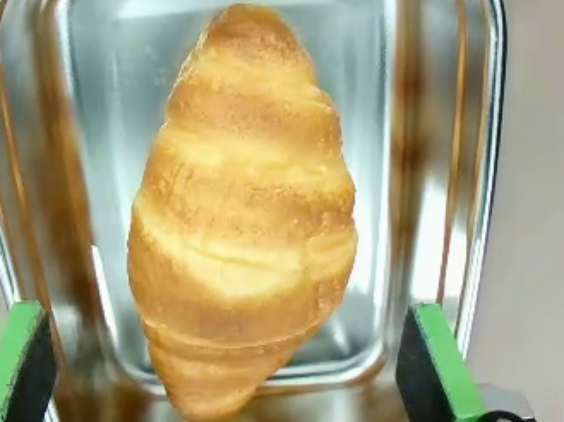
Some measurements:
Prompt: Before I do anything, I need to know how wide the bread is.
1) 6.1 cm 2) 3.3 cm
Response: 1

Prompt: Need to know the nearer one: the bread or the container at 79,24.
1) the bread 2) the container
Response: 1

